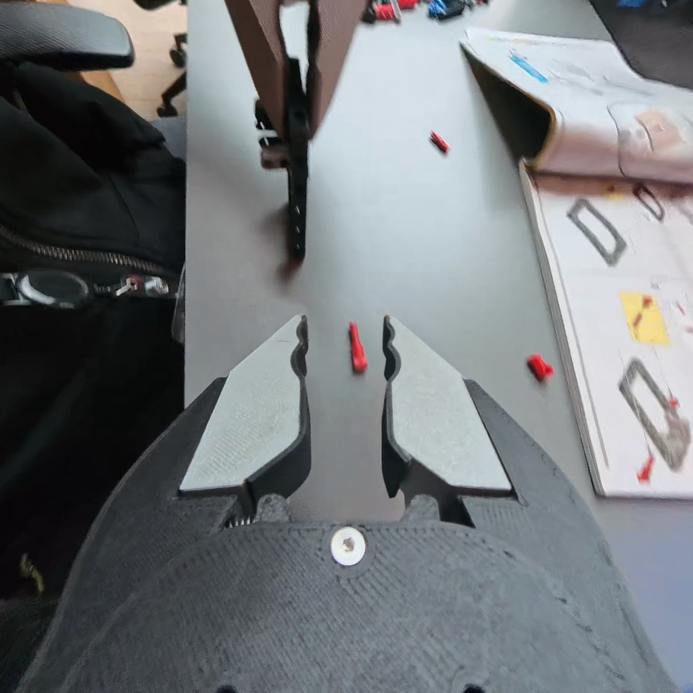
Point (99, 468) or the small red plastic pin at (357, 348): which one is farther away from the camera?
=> Point (99, 468).
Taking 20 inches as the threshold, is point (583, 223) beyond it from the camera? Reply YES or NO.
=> NO.
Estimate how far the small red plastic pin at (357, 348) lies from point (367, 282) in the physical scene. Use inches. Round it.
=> ~2 inches.
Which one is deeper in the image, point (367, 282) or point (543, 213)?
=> Point (543, 213).
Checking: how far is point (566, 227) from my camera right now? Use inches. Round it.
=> ~9 inches.
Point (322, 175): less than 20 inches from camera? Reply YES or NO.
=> YES.
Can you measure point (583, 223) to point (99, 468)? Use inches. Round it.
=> ~17 inches.
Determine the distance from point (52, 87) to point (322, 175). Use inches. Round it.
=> ~7 inches.
